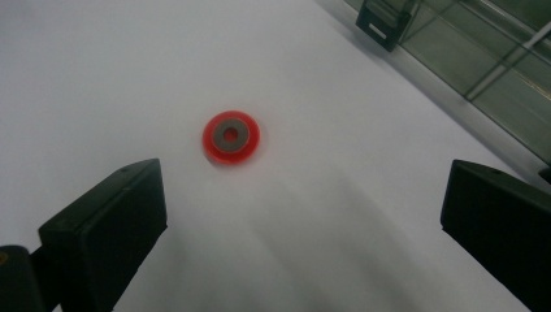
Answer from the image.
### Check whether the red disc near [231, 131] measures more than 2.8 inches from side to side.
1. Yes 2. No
2. No

